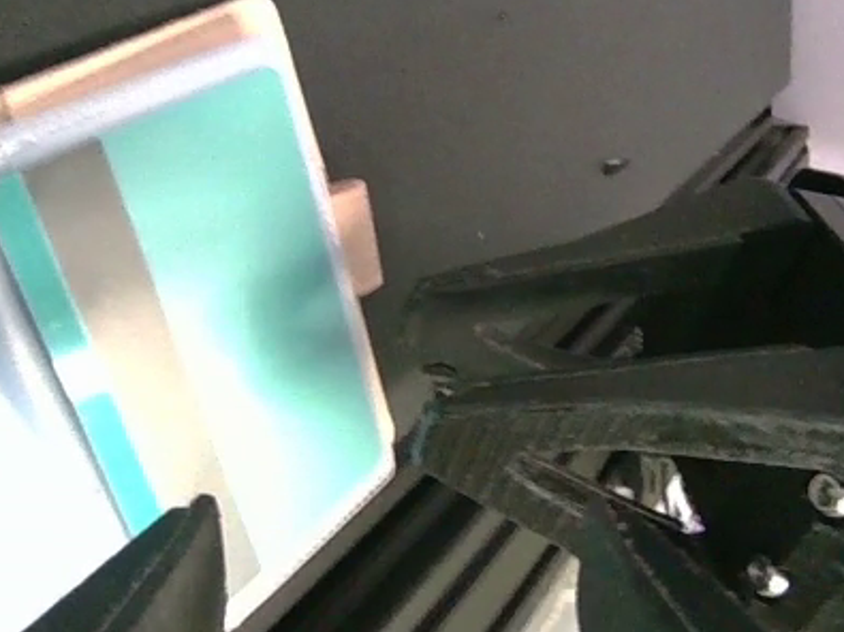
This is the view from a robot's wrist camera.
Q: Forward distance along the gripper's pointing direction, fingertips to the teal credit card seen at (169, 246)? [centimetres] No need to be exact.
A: 5 centimetres
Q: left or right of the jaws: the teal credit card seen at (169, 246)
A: Left
